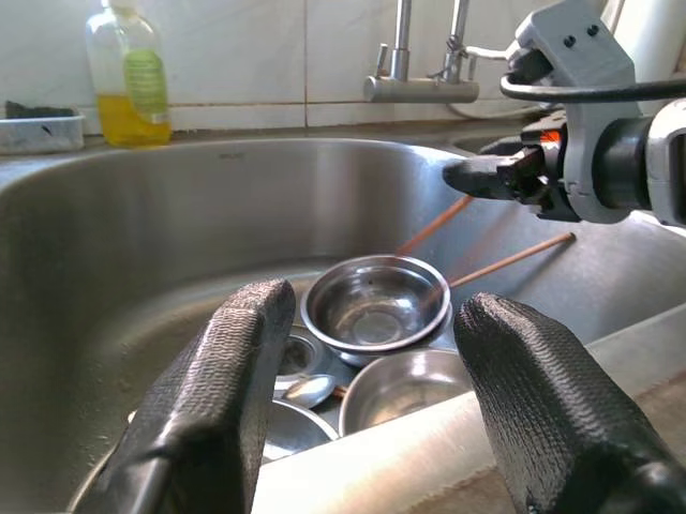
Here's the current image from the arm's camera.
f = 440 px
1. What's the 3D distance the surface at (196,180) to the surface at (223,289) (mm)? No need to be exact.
141 mm.
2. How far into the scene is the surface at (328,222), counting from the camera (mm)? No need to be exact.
592 mm.
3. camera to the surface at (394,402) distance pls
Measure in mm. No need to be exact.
391 mm.
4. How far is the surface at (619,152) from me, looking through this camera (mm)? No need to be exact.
208 mm.
